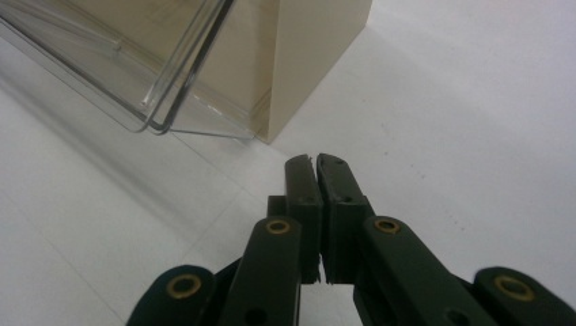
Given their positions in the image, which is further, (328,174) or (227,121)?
(227,121)

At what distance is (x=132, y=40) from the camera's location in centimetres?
22.3

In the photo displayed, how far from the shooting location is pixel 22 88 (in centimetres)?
21.1

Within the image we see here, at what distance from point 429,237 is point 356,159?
60 millimetres

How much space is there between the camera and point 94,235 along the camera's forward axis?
0.554ft

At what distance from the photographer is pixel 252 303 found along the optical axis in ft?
0.164

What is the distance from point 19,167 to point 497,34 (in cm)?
34.3

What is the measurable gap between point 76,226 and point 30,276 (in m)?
0.033

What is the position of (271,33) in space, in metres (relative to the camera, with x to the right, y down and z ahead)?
(-0.007, -0.055, 0.126)

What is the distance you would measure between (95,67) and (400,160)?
0.740 feet

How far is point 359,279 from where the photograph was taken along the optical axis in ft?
0.252

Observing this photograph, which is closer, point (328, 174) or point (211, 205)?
point (328, 174)

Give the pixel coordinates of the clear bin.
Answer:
(156, 61)

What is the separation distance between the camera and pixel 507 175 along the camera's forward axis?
0.176m

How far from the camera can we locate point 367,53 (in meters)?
0.214

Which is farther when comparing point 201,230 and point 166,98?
point 201,230

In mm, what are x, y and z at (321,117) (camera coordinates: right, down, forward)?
(22, -30, 194)

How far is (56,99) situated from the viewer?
20.6cm
